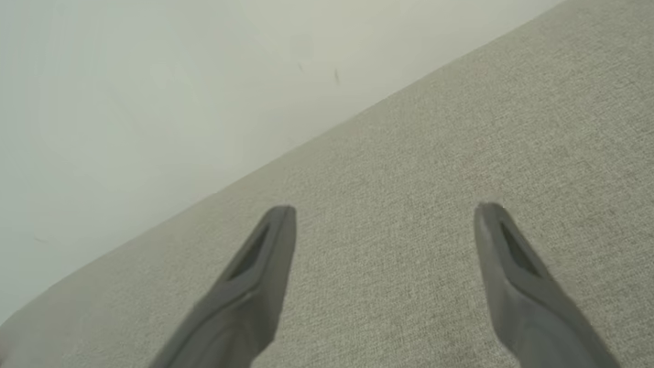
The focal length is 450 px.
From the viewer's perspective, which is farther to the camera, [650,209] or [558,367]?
[650,209]

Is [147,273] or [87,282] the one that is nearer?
[147,273]

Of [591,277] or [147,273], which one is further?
[147,273]

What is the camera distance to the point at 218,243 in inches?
15.48

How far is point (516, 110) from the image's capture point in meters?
0.278

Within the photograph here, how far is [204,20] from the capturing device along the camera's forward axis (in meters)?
0.602

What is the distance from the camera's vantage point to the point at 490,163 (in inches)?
9.98

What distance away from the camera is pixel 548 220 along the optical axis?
7.82 inches

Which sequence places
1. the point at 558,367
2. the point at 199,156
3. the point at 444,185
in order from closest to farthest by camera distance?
the point at 558,367 → the point at 444,185 → the point at 199,156

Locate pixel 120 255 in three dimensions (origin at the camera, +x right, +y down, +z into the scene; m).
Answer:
(-0.231, 0.082, 0.544)

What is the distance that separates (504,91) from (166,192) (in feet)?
1.933

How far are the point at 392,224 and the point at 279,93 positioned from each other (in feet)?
1.362

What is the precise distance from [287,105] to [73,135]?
0.323 metres

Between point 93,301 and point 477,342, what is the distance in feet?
1.337

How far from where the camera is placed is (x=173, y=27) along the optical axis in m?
0.612

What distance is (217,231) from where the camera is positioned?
413 mm

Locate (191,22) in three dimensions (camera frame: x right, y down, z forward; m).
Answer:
(-0.167, -0.204, 0.606)

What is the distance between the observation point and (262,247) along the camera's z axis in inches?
3.84

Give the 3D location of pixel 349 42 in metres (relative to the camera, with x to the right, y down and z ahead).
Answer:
(0.031, -0.183, 0.589)

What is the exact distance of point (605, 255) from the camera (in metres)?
0.169

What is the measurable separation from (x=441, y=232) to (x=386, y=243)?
3.5 centimetres

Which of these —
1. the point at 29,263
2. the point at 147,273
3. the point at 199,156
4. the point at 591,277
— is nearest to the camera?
the point at 591,277

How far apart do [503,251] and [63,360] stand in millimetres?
426
